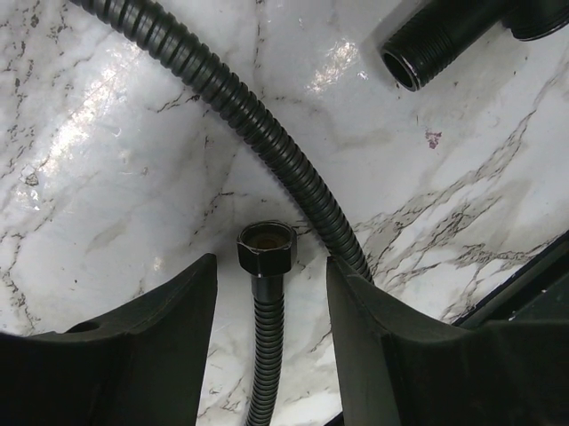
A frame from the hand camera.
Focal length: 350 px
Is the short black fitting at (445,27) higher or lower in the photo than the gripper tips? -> Higher
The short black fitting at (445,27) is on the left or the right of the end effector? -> Right
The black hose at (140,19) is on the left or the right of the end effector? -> Left
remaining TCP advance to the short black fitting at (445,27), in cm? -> 4 centimeters
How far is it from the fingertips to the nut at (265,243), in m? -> 0.01 meters
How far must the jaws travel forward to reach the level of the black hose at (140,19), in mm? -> 25 millimeters
